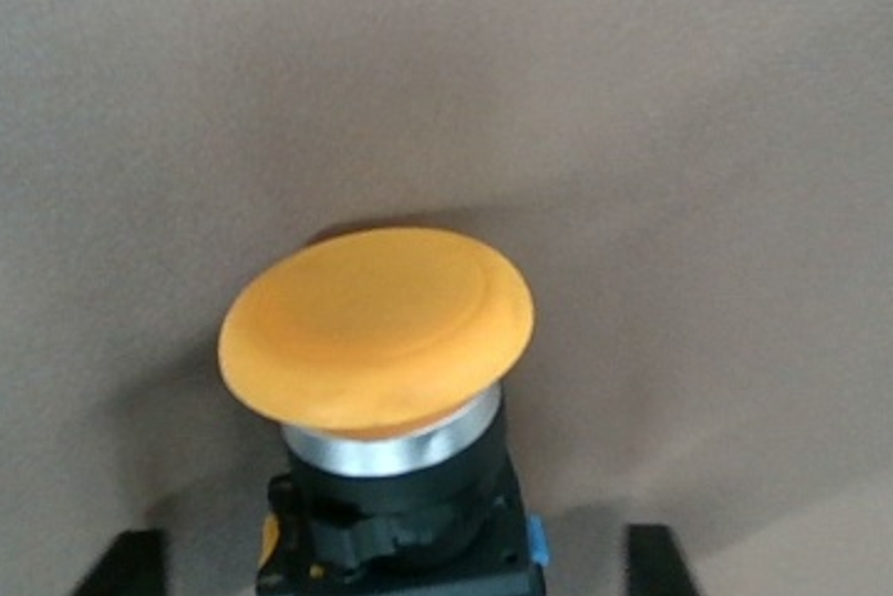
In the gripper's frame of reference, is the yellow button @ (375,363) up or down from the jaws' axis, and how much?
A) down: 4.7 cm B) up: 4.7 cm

B

